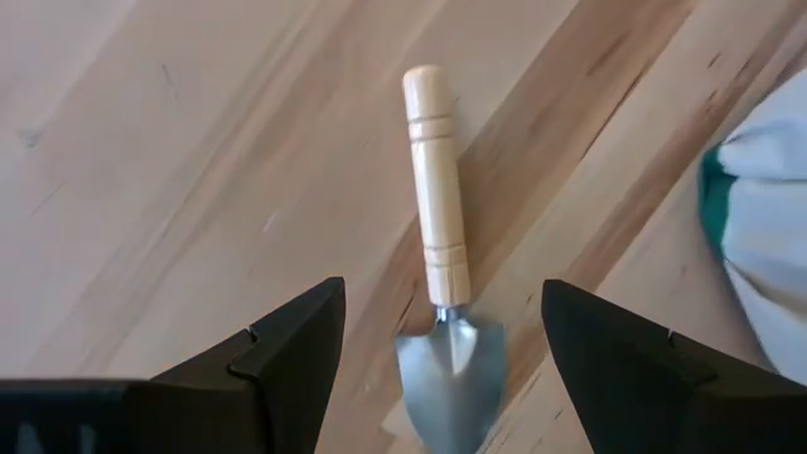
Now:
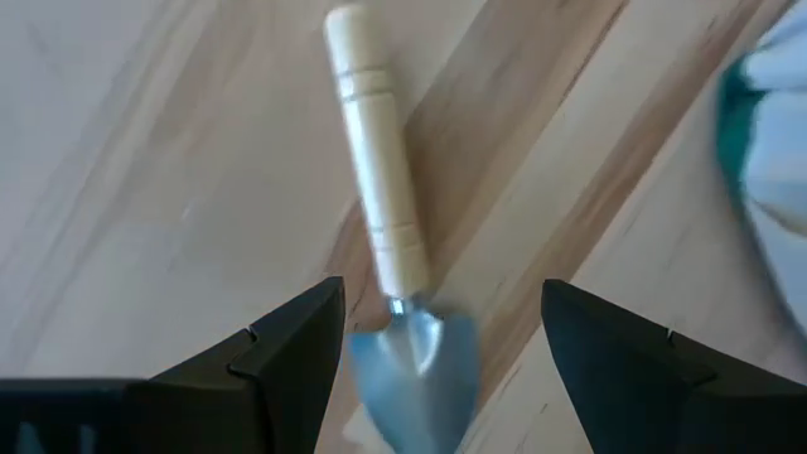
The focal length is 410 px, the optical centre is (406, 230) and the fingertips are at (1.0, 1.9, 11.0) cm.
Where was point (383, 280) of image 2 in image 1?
[431, 292]
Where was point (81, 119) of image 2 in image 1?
[190, 142]
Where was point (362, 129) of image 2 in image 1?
[425, 166]
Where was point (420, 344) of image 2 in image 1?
[457, 349]
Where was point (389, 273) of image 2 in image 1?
[437, 286]
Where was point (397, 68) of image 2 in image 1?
[456, 116]
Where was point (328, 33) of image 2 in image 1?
[405, 86]
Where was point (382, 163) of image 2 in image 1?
[439, 195]
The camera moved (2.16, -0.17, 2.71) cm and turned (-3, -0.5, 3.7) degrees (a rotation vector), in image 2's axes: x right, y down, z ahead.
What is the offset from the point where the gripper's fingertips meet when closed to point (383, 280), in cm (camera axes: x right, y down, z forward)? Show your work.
In image 1: (431, 292)
Lens distortion: small
Without the rotation = (431, 292) rotated by (3, 0.5, -3.7) degrees = (438, 268)
Parallax in x = 438 - 383 = 55 px
Pixels from centre = 438 - 406 = 32 px
Depth = (focal length * move right - pixels from centre * move ahead) / parallax = (410 * 2.16 - 32 * 2.71) / 55 = (885.6 - 86.72) / 55 = 798.88 / 55 = 14.5 cm
Right of the camera = (x - centre x) * depth / focal length = (383 - 406) * 14.5 / 410 = -0.8 cm
Down from the camera = (y - centre y) * depth / focal length = (280 - 230) * 14.5 / 410 = 1.8 cm
Offset = (right, down, depth) - fingertips = (-0.8, 1.8, 14.5) - (1.0, 1.9, 11.0) = (-1.8, -0.1, 3.5) cm
Would the fingertips close on that exact spot? no
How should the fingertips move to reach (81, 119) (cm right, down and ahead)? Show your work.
In image 1: (190, 142)
Lens distortion: small
Without the rotation = (190, 142) rotated by (3, 0.5, -3.7) degrees = (186, 134)
Parallax in x = 186 - 81 = 105 px
Pixels from centre = 186 - 406 = -220 px
Depth = (focal length * move right - pixels from centre * move ahead) / parallax = (410 * 2.16 - (-220) * 2.71) / 105 = (885.6 - (-596.2)) / 105 = 1481.8 / 105 = 14.1 cm
Right of the camera: about -11.4 cm
Down from the camera: about -3.9 cm
Offset = (right, down, depth) - fingertips = (-11.4, -3.9, 14.1) - (1.0, 1.9, 11.0) = (-12.4, -5.8, 3.1) cm
Would the fingertips close on that exact spot? no
